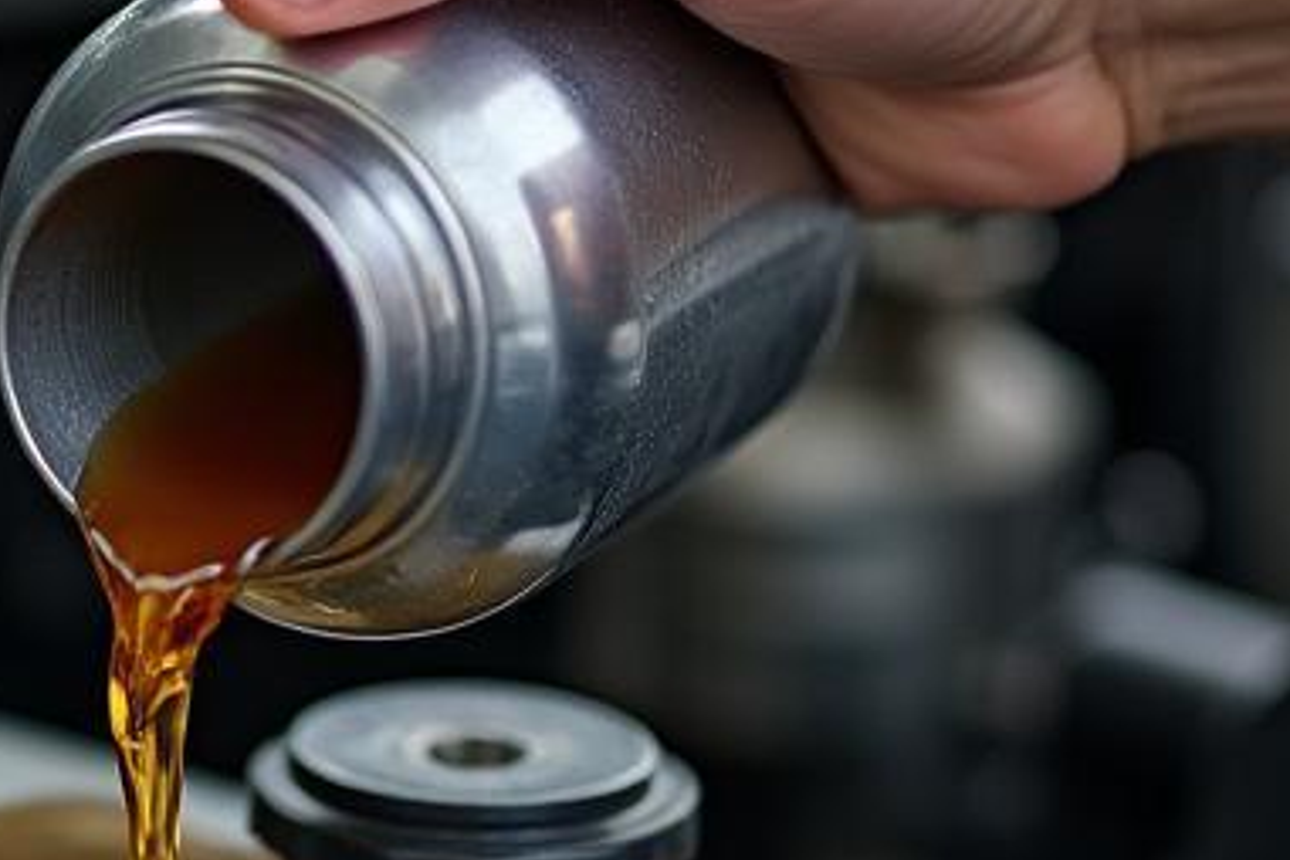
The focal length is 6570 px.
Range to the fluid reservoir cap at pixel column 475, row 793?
~938 millimeters
